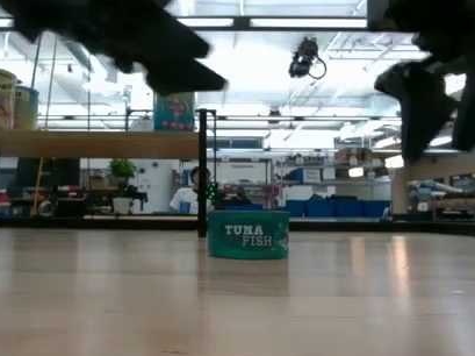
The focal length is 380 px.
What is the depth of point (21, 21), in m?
0.38
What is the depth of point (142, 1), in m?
0.29
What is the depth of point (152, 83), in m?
0.41
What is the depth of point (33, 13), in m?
0.37
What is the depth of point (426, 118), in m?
0.32
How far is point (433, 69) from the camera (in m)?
0.32
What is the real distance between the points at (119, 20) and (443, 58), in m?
0.26
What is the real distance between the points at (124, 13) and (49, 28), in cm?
13.1
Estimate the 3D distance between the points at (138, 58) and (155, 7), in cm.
8.3
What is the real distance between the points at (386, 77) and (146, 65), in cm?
23.0
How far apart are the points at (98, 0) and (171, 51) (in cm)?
6.9
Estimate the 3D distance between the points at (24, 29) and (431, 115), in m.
0.39
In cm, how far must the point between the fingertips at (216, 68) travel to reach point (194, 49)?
4.2
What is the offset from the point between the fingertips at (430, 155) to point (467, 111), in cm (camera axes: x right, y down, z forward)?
0.2, -2.7, -3.6
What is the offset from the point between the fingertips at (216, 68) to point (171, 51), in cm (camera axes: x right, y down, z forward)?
-3.7, -0.4, -3.4
